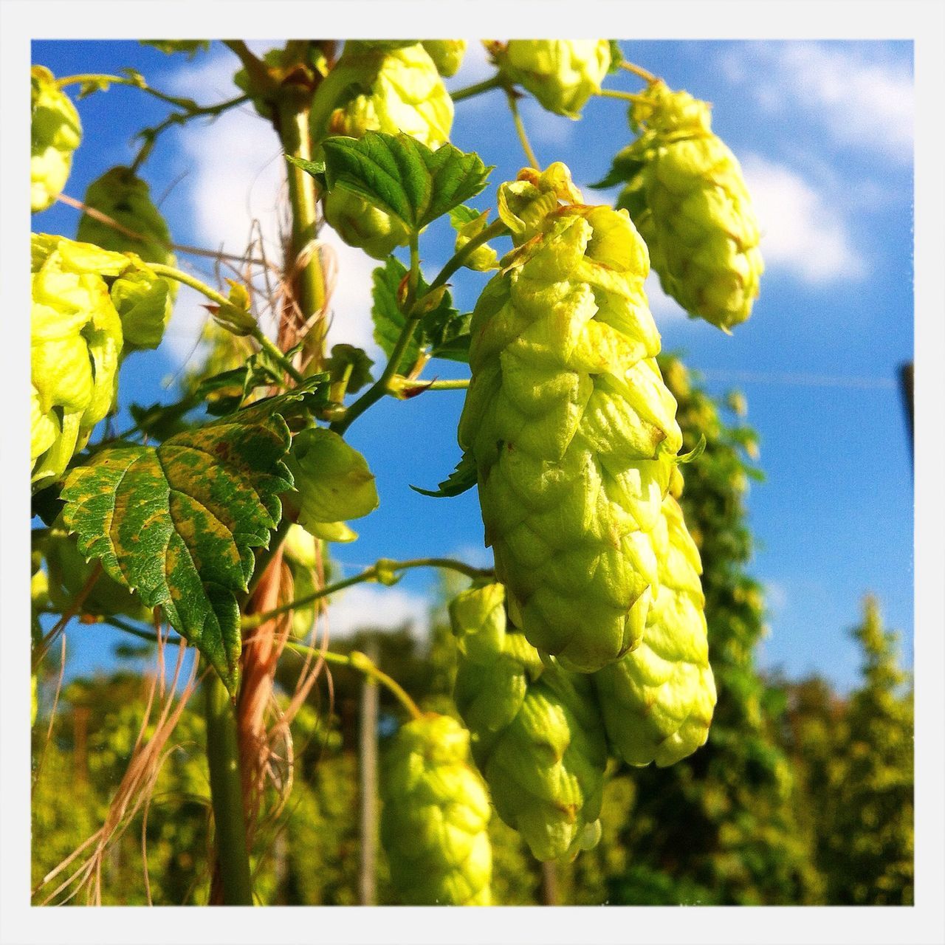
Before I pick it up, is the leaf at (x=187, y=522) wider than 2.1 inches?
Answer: No.
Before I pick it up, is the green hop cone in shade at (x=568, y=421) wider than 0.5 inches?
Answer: Yes.
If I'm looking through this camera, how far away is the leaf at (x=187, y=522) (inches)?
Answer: About 8 inches.
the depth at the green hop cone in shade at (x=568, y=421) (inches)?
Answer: About 7 inches.
